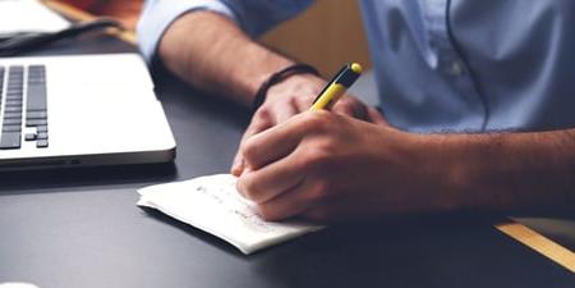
Input: Which one is less deep in the scene, the black bracelet or the yellow pen?
Output: The yellow pen.
Input: What's your best estimate of how long the white notepad is? (Unit: centimeters)
Output: 13.6 cm.
Input: How far is the white notepad from where the picture was taken? (Unit: centimeters)
Output: 97.8 cm.
